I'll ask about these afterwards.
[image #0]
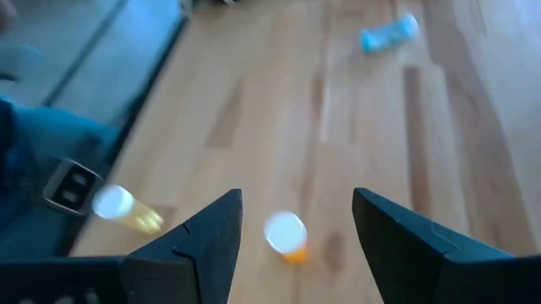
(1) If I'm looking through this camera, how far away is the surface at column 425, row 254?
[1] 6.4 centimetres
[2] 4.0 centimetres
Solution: [1] 6.4 centimetres
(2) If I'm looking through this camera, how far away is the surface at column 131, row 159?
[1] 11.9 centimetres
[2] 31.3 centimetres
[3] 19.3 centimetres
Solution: [2] 31.3 centimetres
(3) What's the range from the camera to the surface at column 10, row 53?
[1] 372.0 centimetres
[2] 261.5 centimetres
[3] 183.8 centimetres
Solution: [3] 183.8 centimetres
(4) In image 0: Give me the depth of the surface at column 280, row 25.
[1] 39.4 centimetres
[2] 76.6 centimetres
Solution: [1] 39.4 centimetres
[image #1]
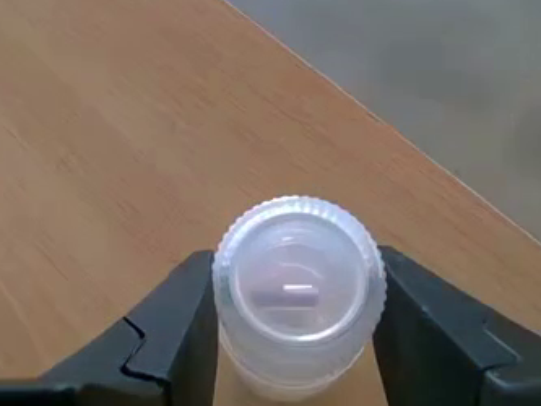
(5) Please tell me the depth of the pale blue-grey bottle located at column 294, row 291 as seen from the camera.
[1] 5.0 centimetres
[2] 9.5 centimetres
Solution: [2] 9.5 centimetres
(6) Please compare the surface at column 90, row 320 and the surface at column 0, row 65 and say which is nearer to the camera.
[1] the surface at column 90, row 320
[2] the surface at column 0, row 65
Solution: [1] the surface at column 90, row 320
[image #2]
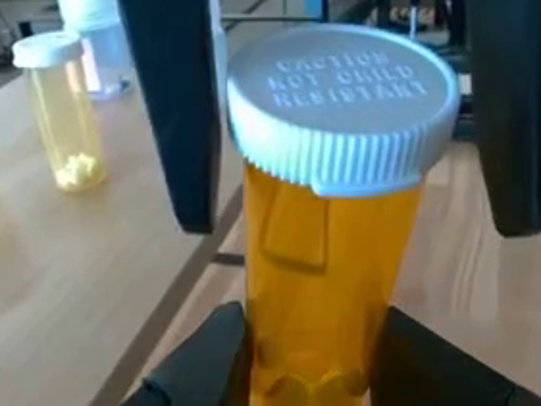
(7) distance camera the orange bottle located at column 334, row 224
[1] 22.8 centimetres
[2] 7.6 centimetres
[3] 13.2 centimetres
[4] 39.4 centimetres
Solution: [2] 7.6 centimetres
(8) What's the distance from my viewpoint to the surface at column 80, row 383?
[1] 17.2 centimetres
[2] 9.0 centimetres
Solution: [1] 17.2 centimetres
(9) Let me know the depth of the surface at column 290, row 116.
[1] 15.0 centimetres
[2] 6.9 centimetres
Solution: [2] 6.9 centimetres
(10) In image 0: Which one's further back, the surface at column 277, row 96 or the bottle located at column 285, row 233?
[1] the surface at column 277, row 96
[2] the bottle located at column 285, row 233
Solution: [1] the surface at column 277, row 96
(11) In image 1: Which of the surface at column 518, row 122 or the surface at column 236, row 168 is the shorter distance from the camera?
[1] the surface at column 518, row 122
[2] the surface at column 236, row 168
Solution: [2] the surface at column 236, row 168
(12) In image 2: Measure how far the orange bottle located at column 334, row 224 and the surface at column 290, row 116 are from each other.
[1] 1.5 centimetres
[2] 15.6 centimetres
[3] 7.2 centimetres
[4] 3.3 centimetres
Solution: [1] 1.5 centimetres
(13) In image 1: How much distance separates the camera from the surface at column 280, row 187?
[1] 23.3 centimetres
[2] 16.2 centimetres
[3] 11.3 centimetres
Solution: [2] 16.2 centimetres
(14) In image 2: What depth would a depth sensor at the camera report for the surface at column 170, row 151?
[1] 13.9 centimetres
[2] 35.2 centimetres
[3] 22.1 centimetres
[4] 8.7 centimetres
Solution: [4] 8.7 centimetres
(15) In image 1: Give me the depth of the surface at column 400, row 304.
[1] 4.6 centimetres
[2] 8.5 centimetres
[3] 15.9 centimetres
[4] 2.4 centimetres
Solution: [2] 8.5 centimetres
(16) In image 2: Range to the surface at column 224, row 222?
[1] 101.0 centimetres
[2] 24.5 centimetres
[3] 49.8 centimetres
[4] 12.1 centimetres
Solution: [2] 24.5 centimetres
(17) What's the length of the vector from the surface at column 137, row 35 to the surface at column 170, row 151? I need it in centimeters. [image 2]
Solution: 1.6 centimetres
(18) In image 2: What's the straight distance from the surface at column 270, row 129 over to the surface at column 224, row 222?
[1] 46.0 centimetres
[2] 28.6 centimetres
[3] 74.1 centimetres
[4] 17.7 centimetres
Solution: [4] 17.7 centimetres
